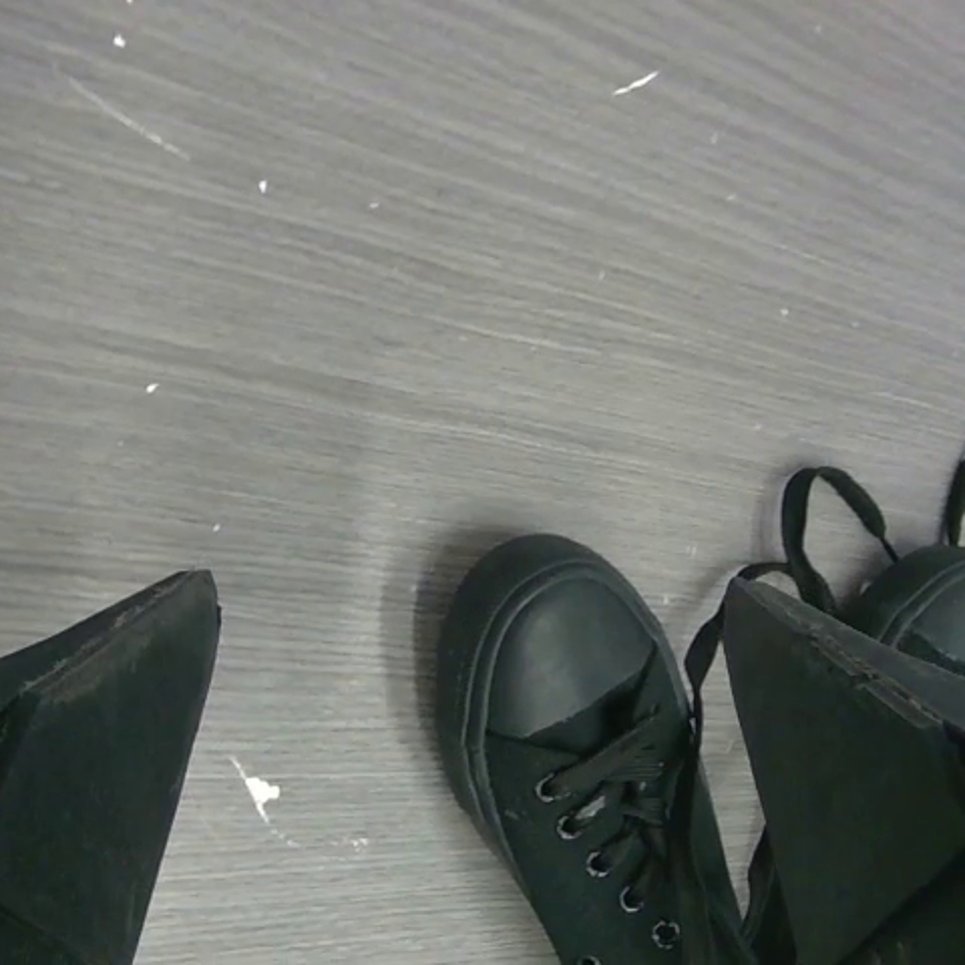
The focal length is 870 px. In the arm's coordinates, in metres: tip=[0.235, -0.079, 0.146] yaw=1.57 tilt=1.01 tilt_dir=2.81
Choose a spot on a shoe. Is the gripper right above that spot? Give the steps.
Shoe: at (567, 718)
Going straight down, the gripper lands at: (265, 564)
Error right in the picture ≈ 0.082 m
Error up in the picture ≈ -0.047 m
Picture right, in the arm's axes = (cos(yaw), sin(yaw)) = (cos(1.57), sin(1.57)) = (0.001, 1.000)
Picture up, in the arm's axes = (-sin(yaw), cos(yaw)) = (-1.000, 0.001)
Move = error right × picture right + error up × picture up = 0.082 × (0.001, 1.000) + (-0.047) × (-1.000, 0.001) = (0.047, 0.082) m
Goal = tip + move = (0.235, -0.079) + (0.047, 0.082) = (0.282, 0.003) m
Distance to move = √(0.047² + 0.082²) = 0.095 m
Lined up (within 0.02 m)? 0.095 ≥ 0.02, so no
